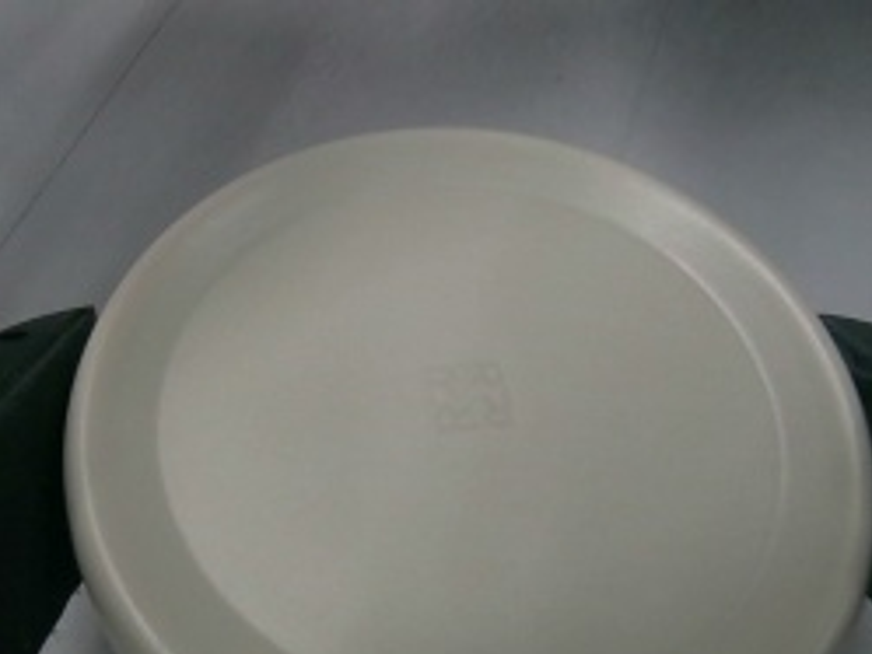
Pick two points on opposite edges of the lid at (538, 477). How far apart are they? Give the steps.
Actual size ≈ 8.0 cm
Endpoints: (68, 477), (870, 477)
Size in the image = 870 - 68 = 802 px
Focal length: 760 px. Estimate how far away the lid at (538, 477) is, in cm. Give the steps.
Depth = focal length × actual size / size in the image = 760 × 8.0 / 802 = 7.6 cm
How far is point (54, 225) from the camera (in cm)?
12.8
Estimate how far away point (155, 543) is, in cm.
7.2
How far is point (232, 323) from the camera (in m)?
0.084
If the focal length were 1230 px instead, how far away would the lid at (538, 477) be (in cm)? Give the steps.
Depth = focal length × actual size / size in the image = 1230 × 8.0 / 802 = 12.3 cm
